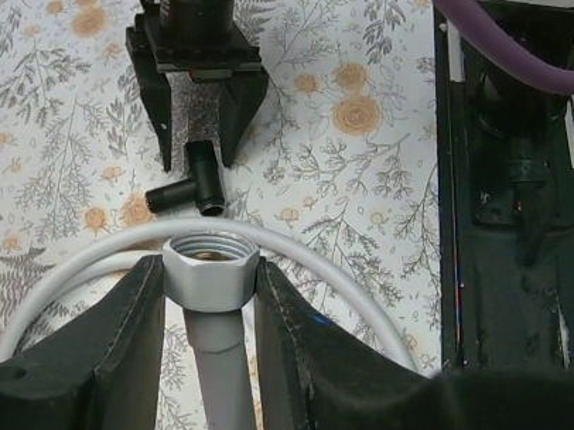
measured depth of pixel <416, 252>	17 inches
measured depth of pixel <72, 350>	3 inches
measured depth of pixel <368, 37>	20 inches
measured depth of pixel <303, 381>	3 inches
